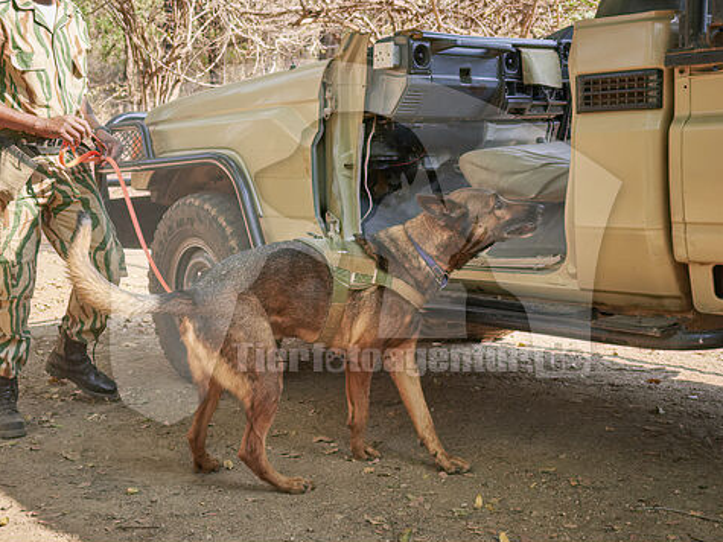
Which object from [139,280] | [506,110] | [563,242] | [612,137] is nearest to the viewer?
[612,137]

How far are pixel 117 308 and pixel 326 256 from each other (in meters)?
0.84

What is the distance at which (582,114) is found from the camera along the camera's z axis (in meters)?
3.25

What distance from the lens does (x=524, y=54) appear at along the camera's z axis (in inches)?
182

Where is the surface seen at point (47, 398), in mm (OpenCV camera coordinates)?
(-1731, 702, 4808)

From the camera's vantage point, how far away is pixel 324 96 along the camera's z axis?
4124 millimetres

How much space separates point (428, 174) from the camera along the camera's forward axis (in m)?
4.69

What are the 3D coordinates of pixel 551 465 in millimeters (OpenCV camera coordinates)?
(816, 832, 3779)

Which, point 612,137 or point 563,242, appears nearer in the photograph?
point 612,137

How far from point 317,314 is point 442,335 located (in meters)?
0.75

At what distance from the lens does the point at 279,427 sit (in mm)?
4377

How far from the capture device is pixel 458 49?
4.35 metres

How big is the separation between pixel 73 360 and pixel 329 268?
6.20ft

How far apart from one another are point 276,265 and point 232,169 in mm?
1251

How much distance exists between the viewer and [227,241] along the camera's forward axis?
4.65 meters

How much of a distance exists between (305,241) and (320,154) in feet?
2.35

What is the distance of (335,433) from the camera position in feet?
14.0

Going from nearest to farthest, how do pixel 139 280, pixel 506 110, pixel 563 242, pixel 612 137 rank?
1. pixel 612 137
2. pixel 563 242
3. pixel 506 110
4. pixel 139 280

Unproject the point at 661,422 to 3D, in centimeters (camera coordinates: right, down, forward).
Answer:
(149, 75, 438)

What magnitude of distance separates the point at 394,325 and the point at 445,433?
34.6 inches

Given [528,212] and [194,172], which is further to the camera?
[194,172]

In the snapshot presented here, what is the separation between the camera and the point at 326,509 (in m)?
3.34

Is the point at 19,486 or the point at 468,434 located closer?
the point at 19,486
